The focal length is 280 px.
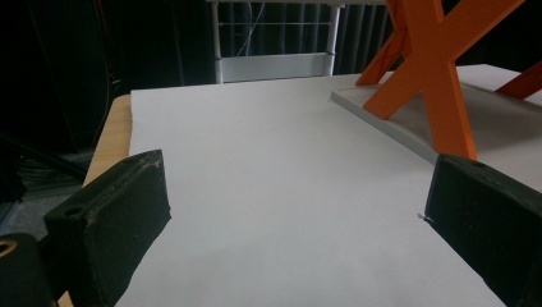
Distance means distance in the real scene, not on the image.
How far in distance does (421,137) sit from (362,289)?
0.184 meters

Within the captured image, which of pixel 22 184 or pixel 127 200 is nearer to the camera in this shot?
pixel 127 200

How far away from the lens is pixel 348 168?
9.57 inches

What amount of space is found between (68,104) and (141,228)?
1.480m

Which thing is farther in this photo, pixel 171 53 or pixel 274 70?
pixel 274 70

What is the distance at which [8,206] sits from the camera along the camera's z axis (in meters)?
1.069

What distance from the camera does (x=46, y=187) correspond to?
117.1 cm

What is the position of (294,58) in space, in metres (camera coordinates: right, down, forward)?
(0.142, -0.577, 1.674)

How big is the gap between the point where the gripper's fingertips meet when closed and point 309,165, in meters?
0.133

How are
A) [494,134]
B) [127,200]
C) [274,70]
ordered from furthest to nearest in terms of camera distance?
1. [274,70]
2. [494,134]
3. [127,200]

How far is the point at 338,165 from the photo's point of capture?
9.66 inches

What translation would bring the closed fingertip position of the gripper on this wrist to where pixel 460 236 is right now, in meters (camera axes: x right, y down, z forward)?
(0.047, 0.017, -0.032)

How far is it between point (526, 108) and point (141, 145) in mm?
469

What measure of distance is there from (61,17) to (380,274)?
4.754ft

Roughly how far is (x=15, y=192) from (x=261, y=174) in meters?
1.313

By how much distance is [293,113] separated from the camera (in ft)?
1.142

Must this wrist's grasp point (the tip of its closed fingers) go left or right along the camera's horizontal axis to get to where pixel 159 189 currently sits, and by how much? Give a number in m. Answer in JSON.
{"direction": "left", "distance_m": 0.045}

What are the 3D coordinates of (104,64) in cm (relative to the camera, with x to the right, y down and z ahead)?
(-74.4, -39.8, 122.8)

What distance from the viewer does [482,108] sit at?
1.173 ft

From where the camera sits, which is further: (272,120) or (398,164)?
(272,120)

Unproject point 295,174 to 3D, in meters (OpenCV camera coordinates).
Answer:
(0.021, 0.017, 0.233)

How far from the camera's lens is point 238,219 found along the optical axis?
0.611 feet

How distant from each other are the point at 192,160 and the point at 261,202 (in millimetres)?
85

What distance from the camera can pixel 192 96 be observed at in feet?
1.292

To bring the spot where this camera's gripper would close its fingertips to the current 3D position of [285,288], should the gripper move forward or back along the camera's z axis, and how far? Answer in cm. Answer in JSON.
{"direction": "forward", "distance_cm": 3.0}

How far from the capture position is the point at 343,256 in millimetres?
162

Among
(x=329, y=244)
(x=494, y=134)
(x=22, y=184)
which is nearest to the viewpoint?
(x=329, y=244)
